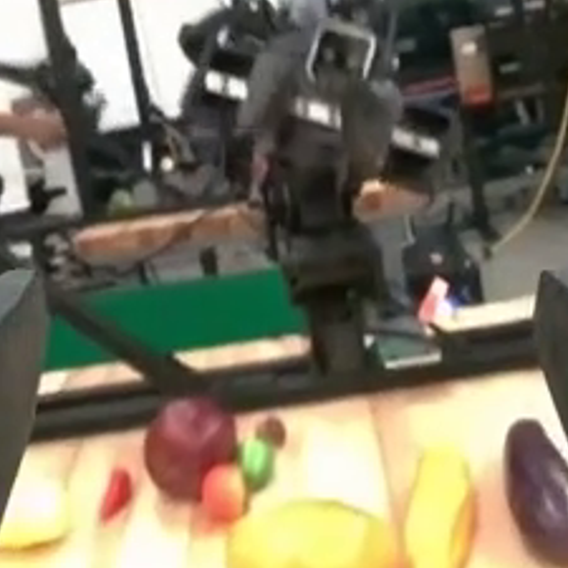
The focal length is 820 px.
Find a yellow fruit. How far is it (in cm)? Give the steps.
Location: (314, 554)
Opposite edges: (228, 564), (400, 564)
Size in pixels = 400 - 228 = 172 px
True size ≈ 9.4 cm
Distance = focal length · true size / size in pixels = 820 · 9.4 / 172 = 44.8 cm
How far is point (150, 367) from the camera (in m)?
0.739
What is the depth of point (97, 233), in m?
1.747
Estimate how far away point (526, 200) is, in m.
4.275
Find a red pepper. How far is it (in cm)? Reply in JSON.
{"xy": [122, 491], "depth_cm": 61.6}
